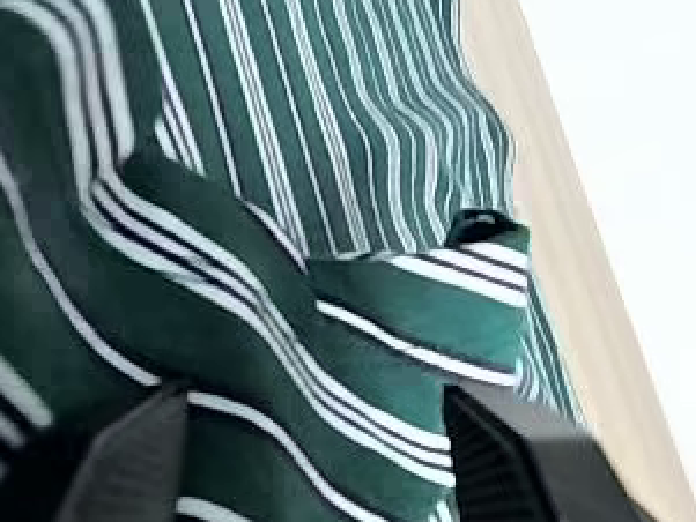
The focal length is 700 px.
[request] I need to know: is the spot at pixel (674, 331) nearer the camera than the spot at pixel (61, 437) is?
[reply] No
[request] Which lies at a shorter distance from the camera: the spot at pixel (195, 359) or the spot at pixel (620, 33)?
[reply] The spot at pixel (195, 359)
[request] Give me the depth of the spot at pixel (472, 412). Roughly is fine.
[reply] 9 centimetres
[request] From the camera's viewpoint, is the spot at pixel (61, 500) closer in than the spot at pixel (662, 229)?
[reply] Yes
